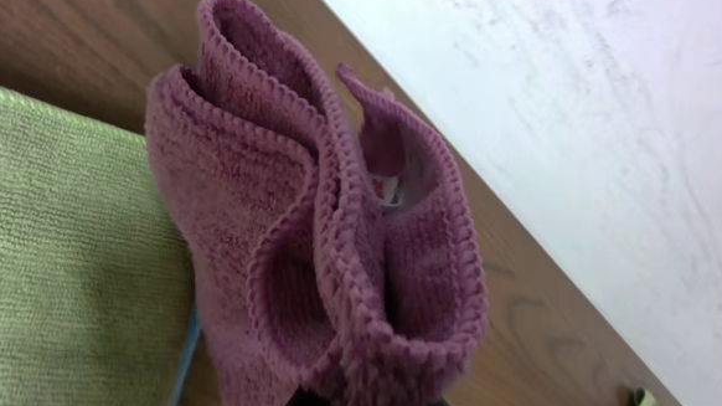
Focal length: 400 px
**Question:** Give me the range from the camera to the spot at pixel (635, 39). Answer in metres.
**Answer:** The spot at pixel (635, 39) is at a depth of 0.305 metres.

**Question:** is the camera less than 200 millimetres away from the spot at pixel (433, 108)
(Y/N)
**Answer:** N

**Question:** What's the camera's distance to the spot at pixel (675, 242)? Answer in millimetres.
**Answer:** The spot at pixel (675, 242) has a depth from the camera of 463 millimetres.

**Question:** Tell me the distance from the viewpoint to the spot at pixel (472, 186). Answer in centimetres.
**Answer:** Looking through the camera, the spot at pixel (472, 186) is about 41.9 centimetres away.

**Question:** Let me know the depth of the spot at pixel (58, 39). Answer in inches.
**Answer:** Seen from the camera, the spot at pixel (58, 39) lies at a depth of 7.6 inches.

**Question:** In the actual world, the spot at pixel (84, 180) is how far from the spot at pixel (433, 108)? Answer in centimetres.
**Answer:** A string stretched from the spot at pixel (84, 180) to the spot at pixel (433, 108) would measure 31.3 centimetres.

